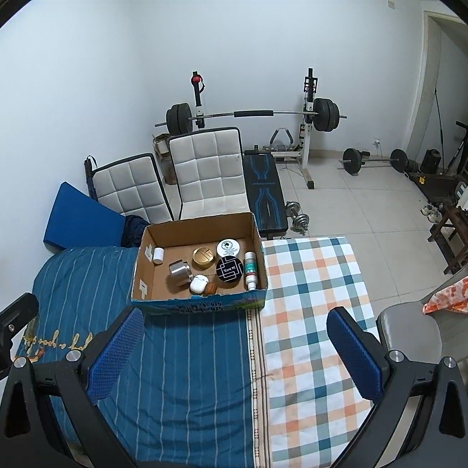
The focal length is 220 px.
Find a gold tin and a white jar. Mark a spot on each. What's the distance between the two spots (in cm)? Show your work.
Gold tin: pixel (203, 256), depth ≈ 66.6 cm
White jar: pixel (228, 247), depth ≈ 65.6 cm
Gap across the image ≈ 8.0 cm
Depth gap = 66.6 - 65.6 = 1.0 cm
Distance = sqrt(gap across the image^2 + depth gap^2) = sqrt(8.0^2 + 1.0^2) = 8.1 cm
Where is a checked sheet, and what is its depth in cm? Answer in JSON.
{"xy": [311, 310], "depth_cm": 56.1}
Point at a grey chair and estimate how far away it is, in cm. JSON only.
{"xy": [412, 323], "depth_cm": 72.3}
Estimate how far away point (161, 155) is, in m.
2.050
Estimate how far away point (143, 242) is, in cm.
62.4
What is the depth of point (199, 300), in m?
0.501
